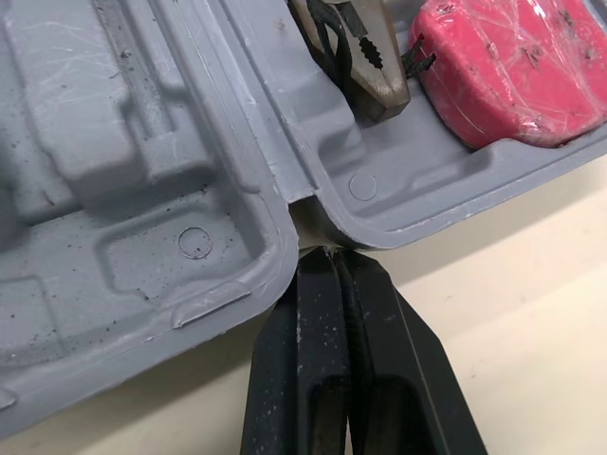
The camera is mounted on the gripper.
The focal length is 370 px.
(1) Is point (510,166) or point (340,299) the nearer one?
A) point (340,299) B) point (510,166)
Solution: A
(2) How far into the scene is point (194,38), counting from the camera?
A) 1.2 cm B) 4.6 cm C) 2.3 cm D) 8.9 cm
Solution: D
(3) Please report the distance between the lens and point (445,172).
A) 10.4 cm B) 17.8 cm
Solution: A
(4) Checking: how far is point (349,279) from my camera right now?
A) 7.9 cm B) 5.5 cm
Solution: A
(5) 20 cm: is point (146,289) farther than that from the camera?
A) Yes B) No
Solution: B
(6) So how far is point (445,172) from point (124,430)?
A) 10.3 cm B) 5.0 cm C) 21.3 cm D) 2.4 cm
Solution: A
